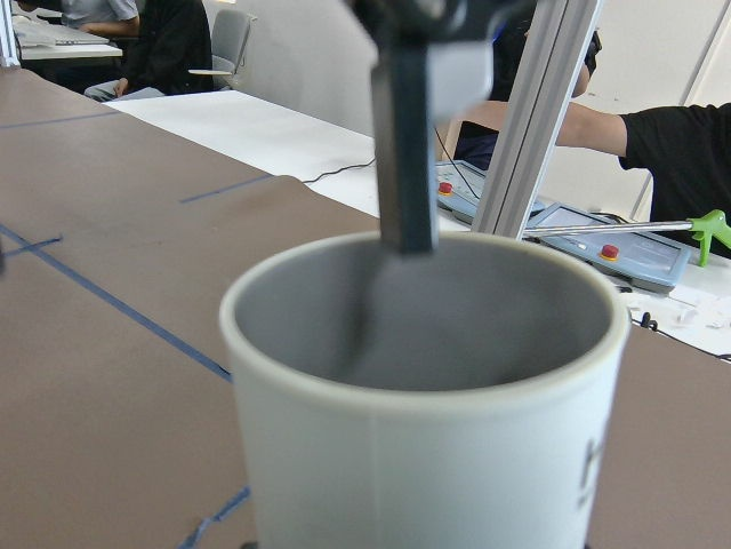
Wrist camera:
Tell me if the spot at <626, 271> is farther away than the spot at <289, 394>. Answer yes or no.
Yes.

How much more remote from the camera is the spot at <700, 156> than the spot at <305, 309>? (in mm) Just the number.
979

Is it the spot at <312, 153> or the spot at <227, 307> that's farther from the camera?
spot at <312, 153>

So how far away from us is the spot at <383, 106> in this picture? (in mm) Just the number.
132

How far from the spot at <383, 106> is the spot at <289, 394>? (in mm) Just the number.
76

Can you estimate how far the spot at <305, 309> is from the spot at <227, 307>? (in mm) Just the number.
28

